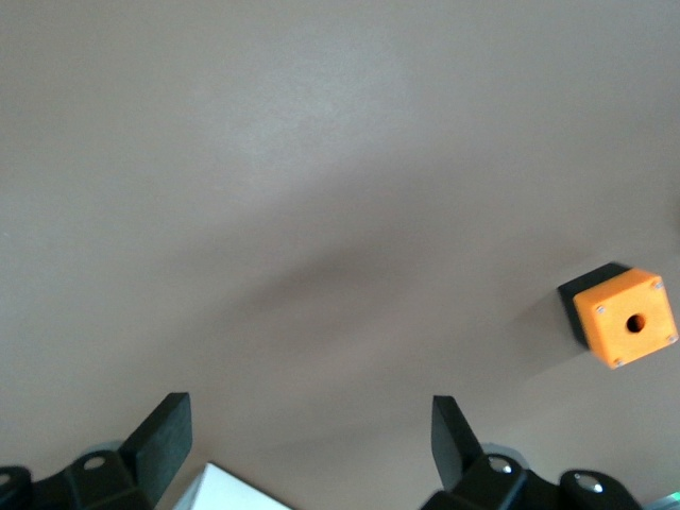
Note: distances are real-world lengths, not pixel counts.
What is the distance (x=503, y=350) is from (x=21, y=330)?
534 mm

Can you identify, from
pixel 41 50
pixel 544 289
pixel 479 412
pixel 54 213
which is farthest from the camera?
pixel 479 412

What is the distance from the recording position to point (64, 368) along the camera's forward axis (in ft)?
1.477

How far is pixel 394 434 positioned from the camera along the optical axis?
0.495 metres

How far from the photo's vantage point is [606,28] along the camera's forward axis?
0.400 meters

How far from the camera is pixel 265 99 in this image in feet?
1.303

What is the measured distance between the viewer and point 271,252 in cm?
43.3

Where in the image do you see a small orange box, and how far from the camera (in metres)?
(627, 317), 0.407 metres

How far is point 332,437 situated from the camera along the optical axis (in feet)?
1.610

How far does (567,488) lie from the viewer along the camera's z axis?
0.095 meters

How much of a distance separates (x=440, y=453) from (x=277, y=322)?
333mm

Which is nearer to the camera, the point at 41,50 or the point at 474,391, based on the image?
the point at 41,50

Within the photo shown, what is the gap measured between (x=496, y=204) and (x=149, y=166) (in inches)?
14.09

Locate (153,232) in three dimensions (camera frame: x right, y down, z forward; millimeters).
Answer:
(-194, -25, 421)

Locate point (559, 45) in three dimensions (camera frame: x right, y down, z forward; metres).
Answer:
(0.213, -0.208, 0.401)

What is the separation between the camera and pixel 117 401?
463 millimetres

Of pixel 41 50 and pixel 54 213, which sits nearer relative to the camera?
pixel 41 50

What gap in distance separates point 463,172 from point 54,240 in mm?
426
